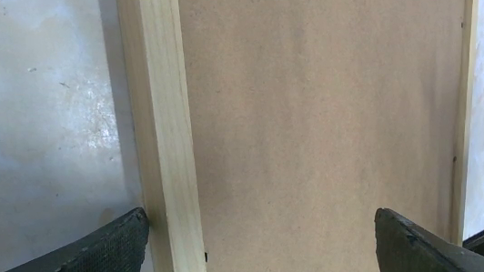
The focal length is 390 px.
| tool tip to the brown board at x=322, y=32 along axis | 4.2 inches |
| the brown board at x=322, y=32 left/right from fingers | right by 1.3 inches |
